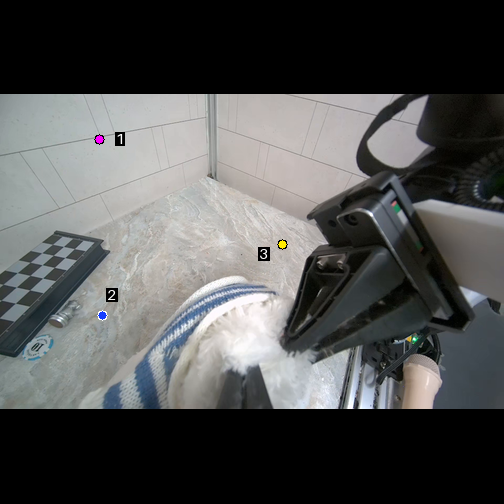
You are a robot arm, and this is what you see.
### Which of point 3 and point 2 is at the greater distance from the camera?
point 3

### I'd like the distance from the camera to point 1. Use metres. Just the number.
0.458

